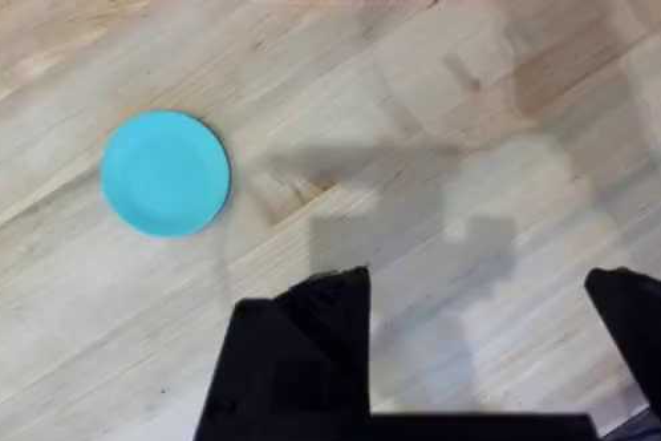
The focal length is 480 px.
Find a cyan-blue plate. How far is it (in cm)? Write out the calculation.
Pixel: (165, 161)
Edges: (101, 174), (230, 174)
Span in the image = 230 - 101 = 129 px
Actual span ≈ 11.7 cm
Distance from the camera = focal length * actual span / span in the image = 480 * 11.7 / 129 = 43.5 cm
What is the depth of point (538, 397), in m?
0.483
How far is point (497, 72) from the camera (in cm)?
45.6
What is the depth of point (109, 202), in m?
0.444
